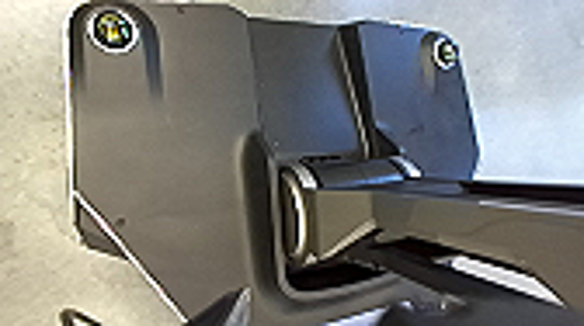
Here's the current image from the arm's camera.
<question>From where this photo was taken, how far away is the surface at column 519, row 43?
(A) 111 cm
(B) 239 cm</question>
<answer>A</answer>
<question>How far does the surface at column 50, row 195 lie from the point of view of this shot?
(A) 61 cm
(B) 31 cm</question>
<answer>A</answer>
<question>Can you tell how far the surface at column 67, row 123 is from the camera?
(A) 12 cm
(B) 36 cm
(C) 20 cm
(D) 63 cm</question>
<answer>B</answer>
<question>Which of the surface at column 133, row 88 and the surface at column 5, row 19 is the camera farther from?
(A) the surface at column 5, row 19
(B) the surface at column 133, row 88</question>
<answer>A</answer>
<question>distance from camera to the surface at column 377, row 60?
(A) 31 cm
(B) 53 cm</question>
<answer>B</answer>
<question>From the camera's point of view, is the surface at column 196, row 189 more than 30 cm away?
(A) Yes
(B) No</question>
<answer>A</answer>
